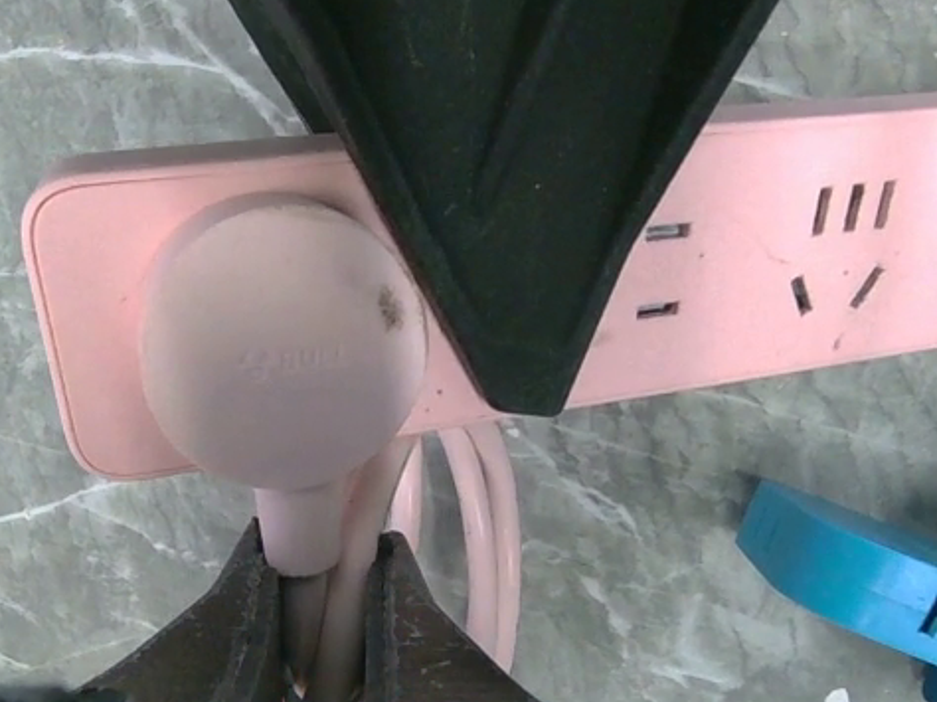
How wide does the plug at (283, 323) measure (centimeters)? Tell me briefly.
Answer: 3.3 cm, roughly.
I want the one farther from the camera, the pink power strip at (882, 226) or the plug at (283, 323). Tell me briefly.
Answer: It's the pink power strip.
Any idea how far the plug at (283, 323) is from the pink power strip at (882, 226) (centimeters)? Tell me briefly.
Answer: 10.7 cm
